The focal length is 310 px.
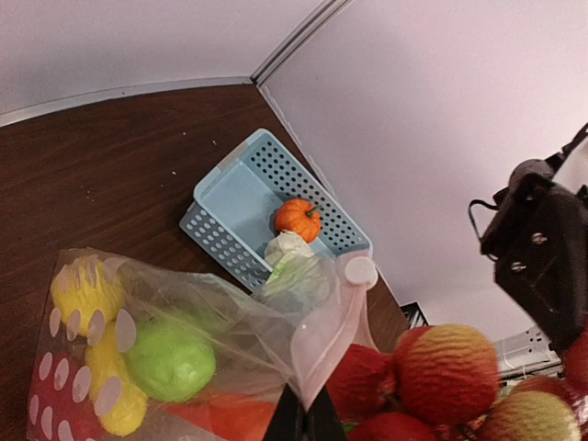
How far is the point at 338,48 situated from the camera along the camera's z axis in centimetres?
59.8

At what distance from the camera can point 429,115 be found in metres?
0.566

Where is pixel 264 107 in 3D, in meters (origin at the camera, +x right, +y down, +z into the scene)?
(-0.086, -0.280, 0.663)

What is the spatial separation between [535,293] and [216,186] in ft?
1.455

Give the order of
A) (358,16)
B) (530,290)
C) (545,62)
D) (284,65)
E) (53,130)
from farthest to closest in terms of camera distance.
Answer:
(284,65)
(358,16)
(545,62)
(53,130)
(530,290)

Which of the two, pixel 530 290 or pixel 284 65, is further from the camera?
pixel 284 65

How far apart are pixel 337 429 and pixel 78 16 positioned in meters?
0.454

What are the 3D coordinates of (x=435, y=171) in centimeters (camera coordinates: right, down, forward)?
(28.2, -12.4, 60.6)

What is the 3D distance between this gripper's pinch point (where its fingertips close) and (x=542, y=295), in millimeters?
130

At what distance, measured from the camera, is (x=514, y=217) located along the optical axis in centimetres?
15.7

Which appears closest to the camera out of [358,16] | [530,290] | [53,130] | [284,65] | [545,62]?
[530,290]

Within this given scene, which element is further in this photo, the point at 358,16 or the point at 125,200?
the point at 358,16

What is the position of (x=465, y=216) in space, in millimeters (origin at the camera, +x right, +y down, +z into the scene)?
(355, -30, 608)

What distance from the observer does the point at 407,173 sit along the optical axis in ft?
2.095

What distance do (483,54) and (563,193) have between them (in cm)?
50.9

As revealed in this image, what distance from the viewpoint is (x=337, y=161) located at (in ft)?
2.330

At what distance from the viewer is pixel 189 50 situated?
0.466 metres

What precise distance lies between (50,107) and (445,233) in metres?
0.781

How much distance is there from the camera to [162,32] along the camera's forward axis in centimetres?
37.9

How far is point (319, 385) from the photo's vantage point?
0.078 meters

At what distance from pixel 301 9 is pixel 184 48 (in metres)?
0.266

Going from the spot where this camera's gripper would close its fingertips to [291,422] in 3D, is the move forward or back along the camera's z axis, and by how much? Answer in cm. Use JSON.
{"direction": "back", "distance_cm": 2.7}

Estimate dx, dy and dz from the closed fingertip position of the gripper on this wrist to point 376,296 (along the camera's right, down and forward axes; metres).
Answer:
(0.163, 0.093, 0.567)

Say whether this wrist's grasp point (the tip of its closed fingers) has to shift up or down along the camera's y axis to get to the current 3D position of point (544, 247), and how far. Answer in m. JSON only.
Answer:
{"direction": "up", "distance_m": 0.044}

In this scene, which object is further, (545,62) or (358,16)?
(358,16)

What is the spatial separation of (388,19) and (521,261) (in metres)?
0.591

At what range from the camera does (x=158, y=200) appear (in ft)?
1.310
